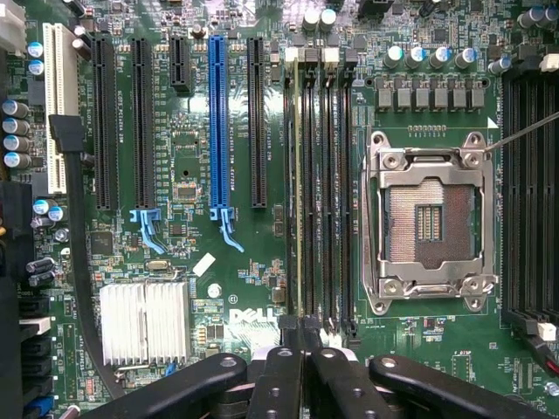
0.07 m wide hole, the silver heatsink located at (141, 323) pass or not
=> Yes
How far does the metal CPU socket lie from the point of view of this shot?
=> 0.194 m
